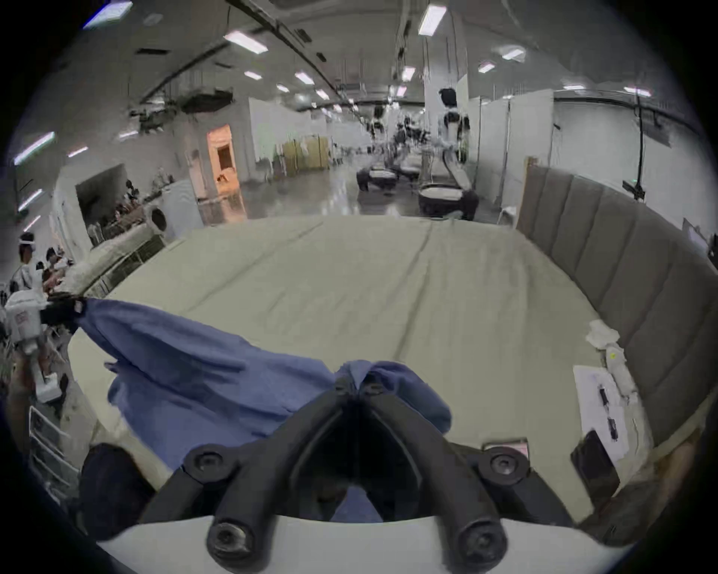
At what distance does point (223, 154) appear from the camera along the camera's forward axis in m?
5.36

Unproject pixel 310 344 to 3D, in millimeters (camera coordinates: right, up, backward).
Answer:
(-92, -107, -383)

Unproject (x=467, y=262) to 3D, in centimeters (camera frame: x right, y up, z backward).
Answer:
(33.5, 7.6, -60.1)

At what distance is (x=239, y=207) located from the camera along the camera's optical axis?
357.0 cm

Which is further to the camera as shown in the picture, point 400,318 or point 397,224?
point 397,224

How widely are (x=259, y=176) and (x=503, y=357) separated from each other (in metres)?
7.42

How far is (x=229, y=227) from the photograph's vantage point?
1.02 m

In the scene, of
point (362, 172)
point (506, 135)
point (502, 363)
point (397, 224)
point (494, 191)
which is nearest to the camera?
point (502, 363)

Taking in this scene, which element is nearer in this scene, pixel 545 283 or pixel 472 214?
pixel 545 283

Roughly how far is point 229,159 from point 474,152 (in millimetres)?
7219

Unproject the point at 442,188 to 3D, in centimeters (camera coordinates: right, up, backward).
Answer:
(96.0, 113.8, -214.5)

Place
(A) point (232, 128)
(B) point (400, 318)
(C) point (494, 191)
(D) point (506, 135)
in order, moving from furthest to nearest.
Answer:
(A) point (232, 128) > (C) point (494, 191) > (D) point (506, 135) > (B) point (400, 318)

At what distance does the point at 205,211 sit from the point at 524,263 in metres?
5.54

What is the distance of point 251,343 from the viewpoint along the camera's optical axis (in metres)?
0.38

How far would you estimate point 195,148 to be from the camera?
4.75 m

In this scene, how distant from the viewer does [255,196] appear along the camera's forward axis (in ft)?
14.32

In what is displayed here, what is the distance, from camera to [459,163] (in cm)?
193.8

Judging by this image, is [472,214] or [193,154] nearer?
[472,214]

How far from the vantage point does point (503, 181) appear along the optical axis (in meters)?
2.35

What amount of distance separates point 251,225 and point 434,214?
1.94 meters

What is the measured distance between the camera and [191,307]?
0.47m

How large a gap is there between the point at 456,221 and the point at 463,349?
30.91 inches

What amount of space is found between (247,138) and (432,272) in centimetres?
738.1
